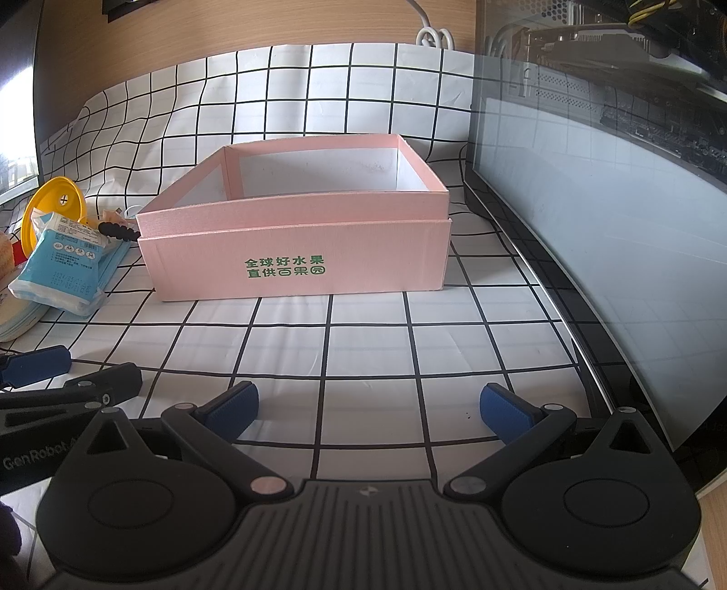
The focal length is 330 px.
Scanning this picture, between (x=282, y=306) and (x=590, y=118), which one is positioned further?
(x=282, y=306)

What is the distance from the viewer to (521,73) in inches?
7.83

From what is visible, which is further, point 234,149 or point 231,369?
point 234,149

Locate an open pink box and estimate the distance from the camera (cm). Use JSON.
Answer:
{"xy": [296, 240], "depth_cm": 19.2}

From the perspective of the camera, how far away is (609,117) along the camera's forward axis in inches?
4.70

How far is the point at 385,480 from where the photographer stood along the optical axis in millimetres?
120

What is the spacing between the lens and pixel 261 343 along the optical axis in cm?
18.4

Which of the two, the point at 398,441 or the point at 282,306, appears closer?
the point at 398,441

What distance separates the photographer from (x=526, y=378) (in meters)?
0.161

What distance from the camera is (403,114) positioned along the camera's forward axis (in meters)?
0.320

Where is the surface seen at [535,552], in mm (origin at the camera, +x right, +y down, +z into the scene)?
(25, 38, 35)

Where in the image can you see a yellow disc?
(49, 204)

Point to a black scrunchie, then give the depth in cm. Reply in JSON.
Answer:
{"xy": [118, 233], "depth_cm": 25.4}

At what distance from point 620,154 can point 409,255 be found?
0.137m

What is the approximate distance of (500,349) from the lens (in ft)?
0.585

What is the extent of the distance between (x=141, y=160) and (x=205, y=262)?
0.942 ft

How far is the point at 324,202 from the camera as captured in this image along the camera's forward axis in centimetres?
18.0

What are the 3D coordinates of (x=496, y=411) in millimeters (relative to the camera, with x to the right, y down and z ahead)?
(49, 41, 116)

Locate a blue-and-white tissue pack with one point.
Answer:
(63,263)

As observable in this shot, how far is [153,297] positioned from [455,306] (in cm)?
21.5

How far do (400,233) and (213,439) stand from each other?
0.510ft

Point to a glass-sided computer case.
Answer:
[613,226]
